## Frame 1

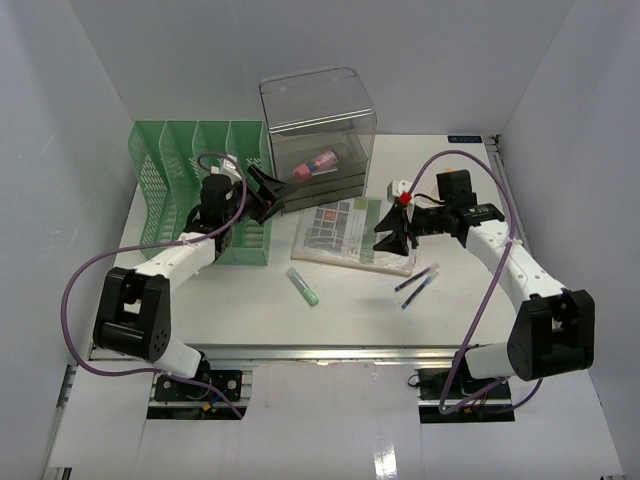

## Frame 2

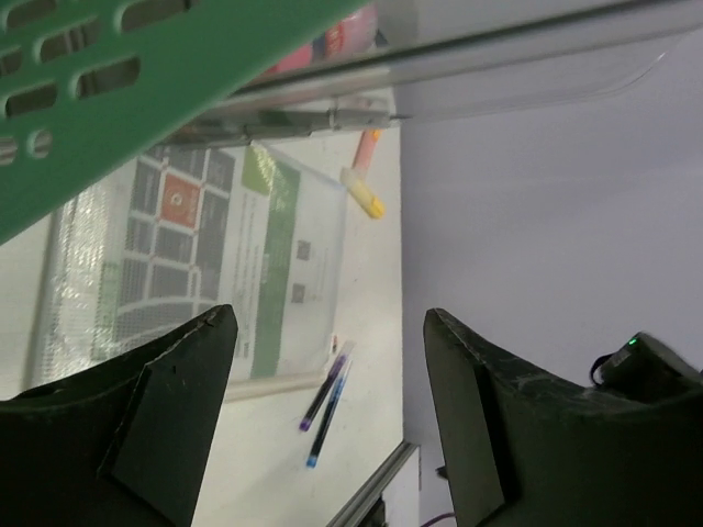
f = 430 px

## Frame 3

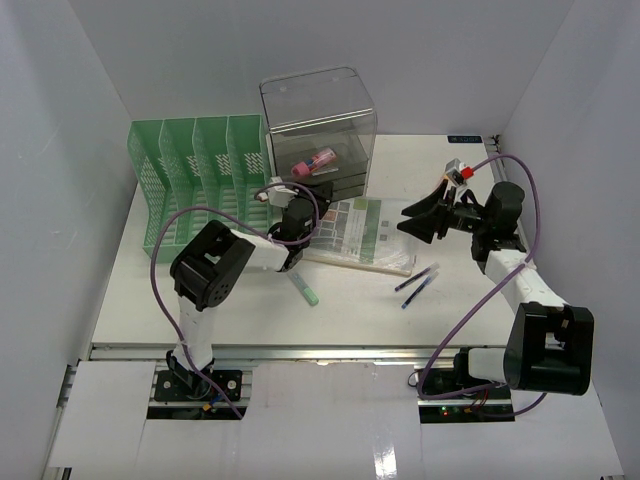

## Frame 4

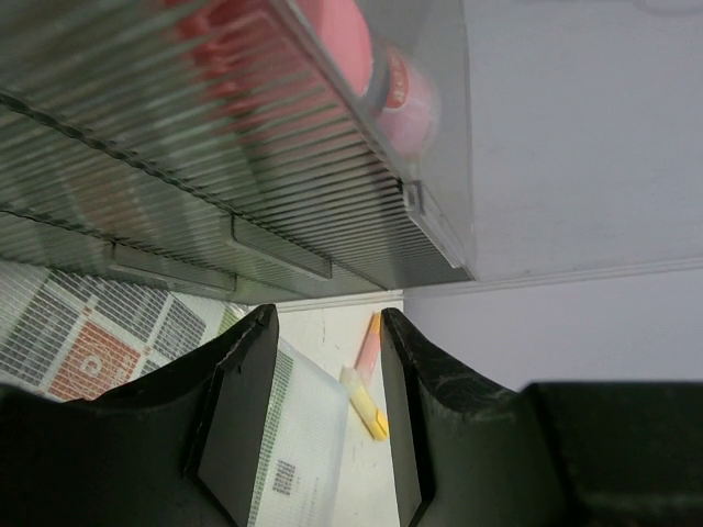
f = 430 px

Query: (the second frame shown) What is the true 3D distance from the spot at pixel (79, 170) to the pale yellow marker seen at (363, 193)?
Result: 0.507 m.
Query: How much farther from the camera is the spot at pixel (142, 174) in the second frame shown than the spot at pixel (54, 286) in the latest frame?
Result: 0.113 m.
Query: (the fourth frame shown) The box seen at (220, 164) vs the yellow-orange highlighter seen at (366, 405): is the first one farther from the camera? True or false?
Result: False.
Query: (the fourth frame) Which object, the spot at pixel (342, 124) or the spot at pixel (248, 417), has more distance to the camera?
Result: The spot at pixel (248, 417).
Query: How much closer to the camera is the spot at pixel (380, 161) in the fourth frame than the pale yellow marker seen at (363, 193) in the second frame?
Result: 0.499 m.
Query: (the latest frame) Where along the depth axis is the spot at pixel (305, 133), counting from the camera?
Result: 0.085 m.
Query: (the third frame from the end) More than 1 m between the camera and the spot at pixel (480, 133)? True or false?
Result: False.
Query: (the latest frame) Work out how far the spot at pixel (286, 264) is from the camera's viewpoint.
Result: 0.156 m.
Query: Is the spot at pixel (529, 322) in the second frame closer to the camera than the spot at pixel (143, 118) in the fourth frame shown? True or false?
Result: False.
